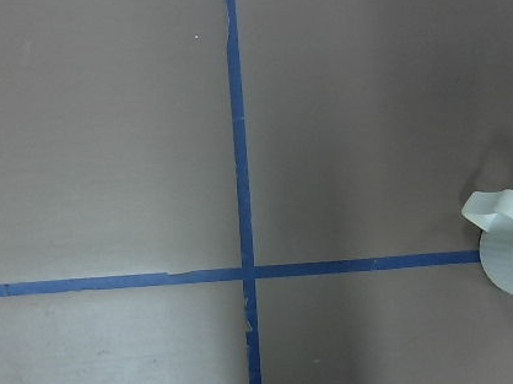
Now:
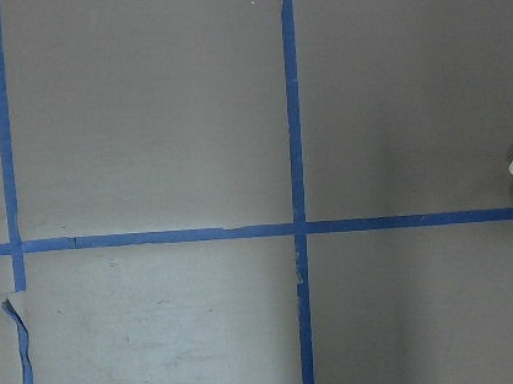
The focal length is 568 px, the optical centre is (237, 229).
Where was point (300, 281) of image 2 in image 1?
[249, 329]
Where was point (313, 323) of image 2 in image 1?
[263, 373]
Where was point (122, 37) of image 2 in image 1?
[58, 71]
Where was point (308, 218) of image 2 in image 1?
[257, 263]
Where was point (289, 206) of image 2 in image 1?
[236, 250]
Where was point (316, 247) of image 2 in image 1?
[265, 292]
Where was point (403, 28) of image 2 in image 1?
[353, 66]
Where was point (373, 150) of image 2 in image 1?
[324, 191]
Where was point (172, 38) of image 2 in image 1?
[112, 73]
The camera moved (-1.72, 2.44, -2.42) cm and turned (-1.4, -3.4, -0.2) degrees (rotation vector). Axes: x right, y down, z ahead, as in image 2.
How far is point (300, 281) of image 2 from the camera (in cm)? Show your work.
Match in image 1: (249, 329)
Lens distortion: small
Without the rotation = (249, 329) rotated by (1.4, 3.4, 0.2) degrees = (282, 315)
Shift in y = 315 - 281 = 34 px
Pixels from centre = 315 - 229 = 86 px
Depth = (focal length · move down - pixels from centre · move ahead) / shift = (568 · 2.44 - 86 · (-2.42)) / 34 = (1385.92 - (-208.12)) / 34 = 1594.04 / 34 = 46.9 cm
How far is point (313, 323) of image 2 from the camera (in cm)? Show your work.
Match in image 1: (263, 373)
Lens distortion: small
Without the rotation = (263, 373) rotated by (1.4, 3.4, 0.2) degrees = (296, 359)
Shift in y = 359 - 323 = 36 px
Pixels from centre = 359 - 229 = 130 px
Depth = (focal length · move down - pixels from centre · move ahead) / shift = (568 · 2.44 - 130 · (-2.42)) / 36 = (1385.92 - (-314.6)) / 36 = 1700.52 / 36 = 47.2 cm
